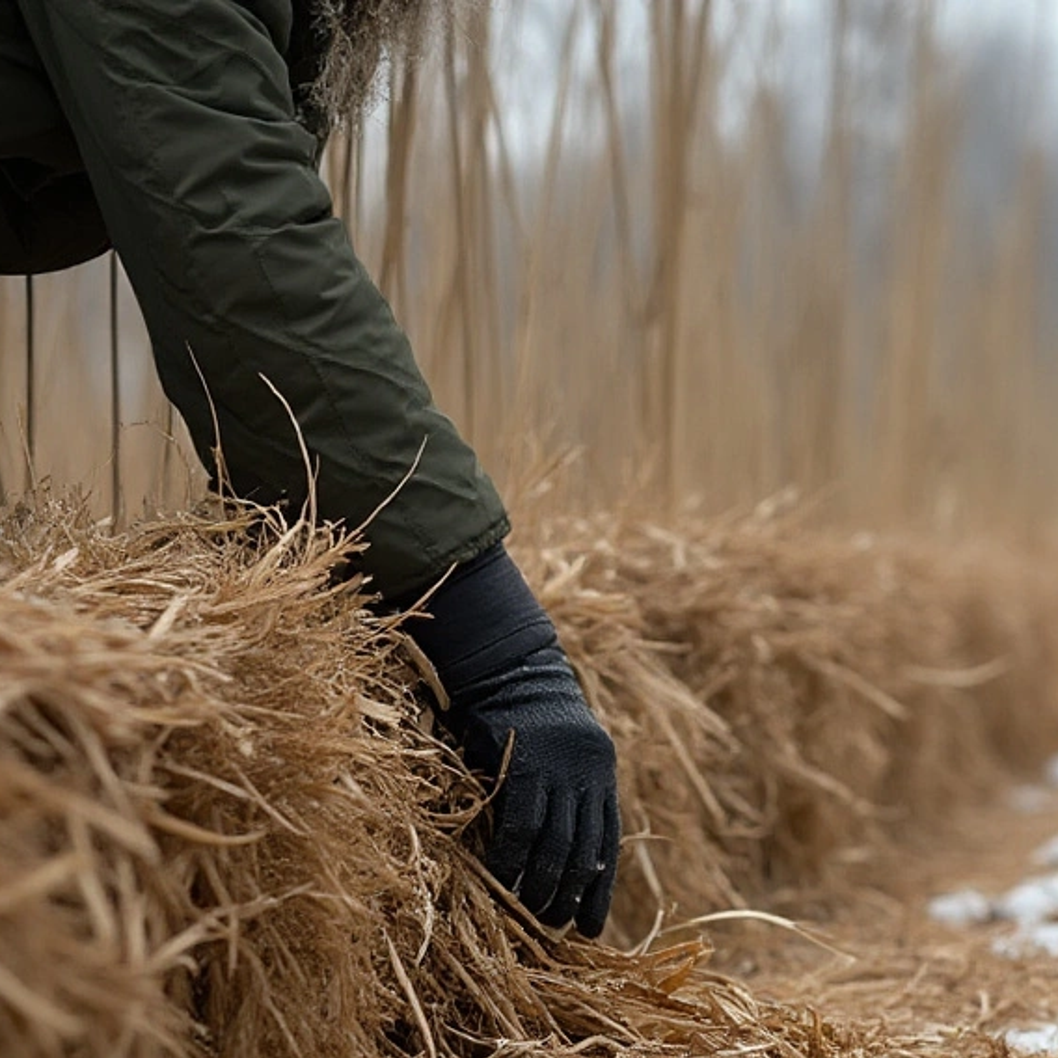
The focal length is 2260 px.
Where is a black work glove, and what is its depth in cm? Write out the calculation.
Location: (528, 740)
Edge pixels: (464, 563), (589, 932)
Span in pixels = √((589 − 464)² + (932 − 563)²) = 390 px
True span ≈ 23.9 cm
Depth = focal length × true span / span in pixels = 2260 × 23.9 / 390 = 138.5 cm
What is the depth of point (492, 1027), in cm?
144.2
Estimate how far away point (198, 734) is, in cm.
119.4
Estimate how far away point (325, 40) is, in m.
1.434
